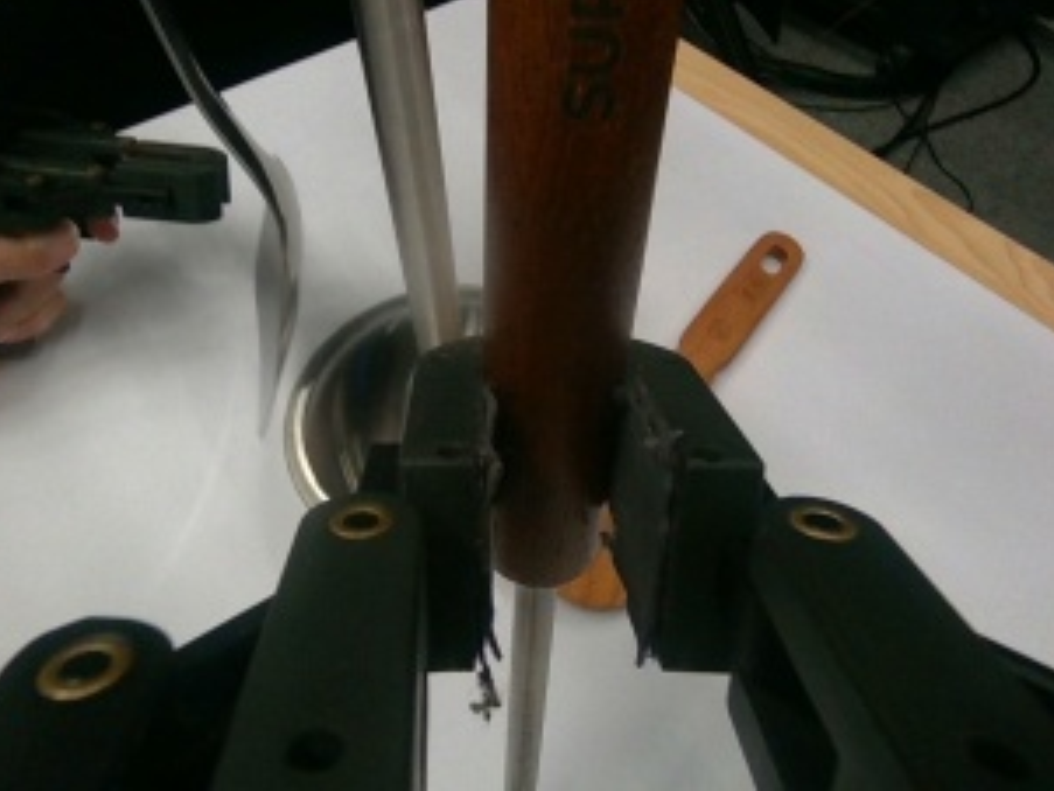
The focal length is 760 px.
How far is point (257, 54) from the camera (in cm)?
138.5
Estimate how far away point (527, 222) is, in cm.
8.0
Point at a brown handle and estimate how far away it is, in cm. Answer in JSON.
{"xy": [583, 8], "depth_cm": 6.7}
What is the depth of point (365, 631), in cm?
5.8
